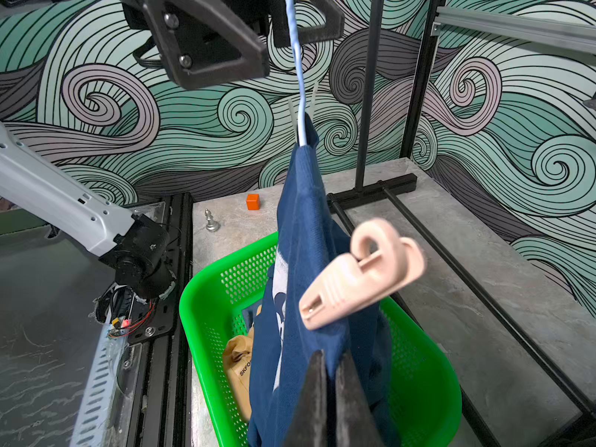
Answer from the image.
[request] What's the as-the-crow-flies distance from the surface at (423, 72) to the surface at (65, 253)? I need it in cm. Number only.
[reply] 101.0
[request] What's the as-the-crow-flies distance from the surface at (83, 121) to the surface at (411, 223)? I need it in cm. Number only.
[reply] 78.2
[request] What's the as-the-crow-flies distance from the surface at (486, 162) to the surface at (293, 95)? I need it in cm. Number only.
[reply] 52.6
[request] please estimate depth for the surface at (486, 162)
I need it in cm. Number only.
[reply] 59.0
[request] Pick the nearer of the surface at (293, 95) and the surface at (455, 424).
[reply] surface at (455, 424)
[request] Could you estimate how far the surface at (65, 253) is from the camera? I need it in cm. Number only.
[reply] 62.3
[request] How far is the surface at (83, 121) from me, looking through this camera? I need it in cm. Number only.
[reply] 60.4
